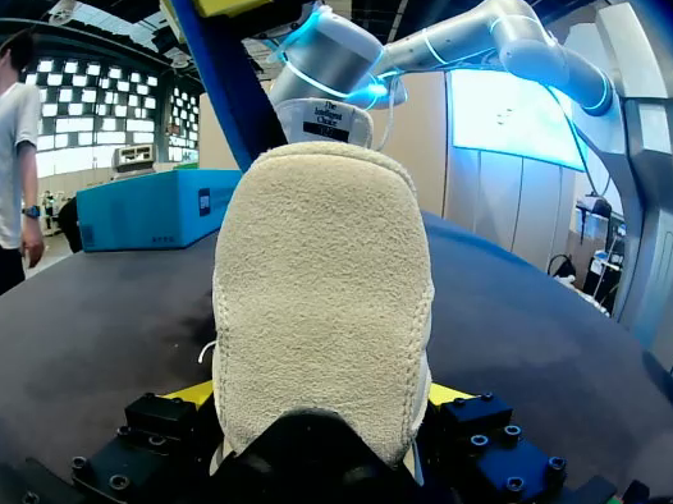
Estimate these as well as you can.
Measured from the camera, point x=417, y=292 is 76 mm away.
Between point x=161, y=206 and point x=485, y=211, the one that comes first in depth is point x=161, y=206.
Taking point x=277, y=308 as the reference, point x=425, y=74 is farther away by 1769 mm.
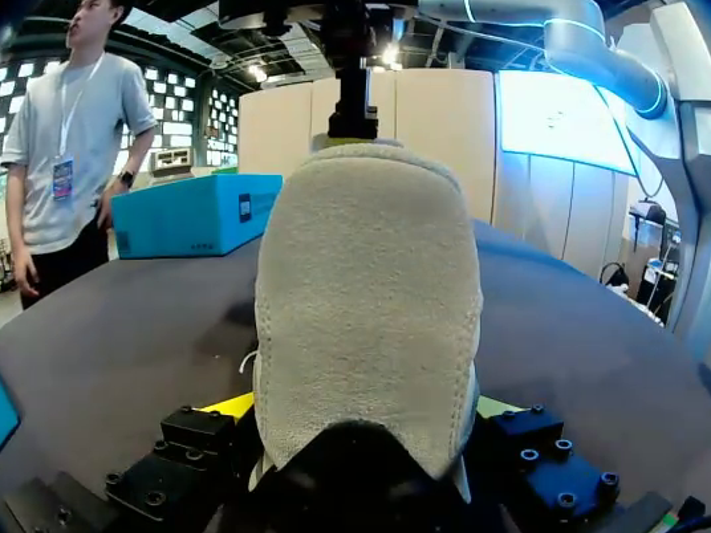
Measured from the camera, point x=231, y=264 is 405 mm away.
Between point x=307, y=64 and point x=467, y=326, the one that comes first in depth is point x=467, y=326.
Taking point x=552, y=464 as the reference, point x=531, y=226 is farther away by 1951 mm.
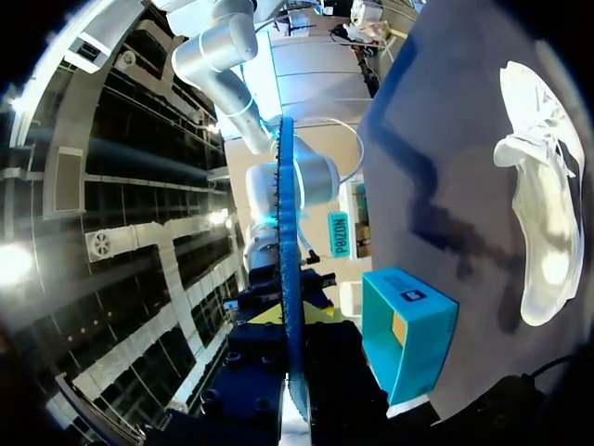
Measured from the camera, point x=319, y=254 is 2467 mm away.
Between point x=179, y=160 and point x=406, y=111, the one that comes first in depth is point x=406, y=111.
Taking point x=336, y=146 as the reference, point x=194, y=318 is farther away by 2863 mm.
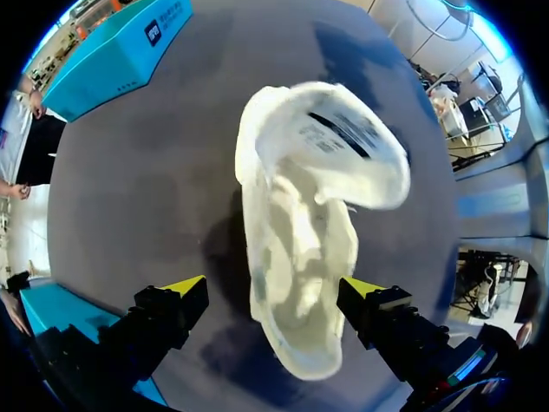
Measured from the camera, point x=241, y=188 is 217 mm away.
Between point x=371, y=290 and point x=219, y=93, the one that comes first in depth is point x=371, y=290.
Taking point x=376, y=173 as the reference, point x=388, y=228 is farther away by 148 mm.
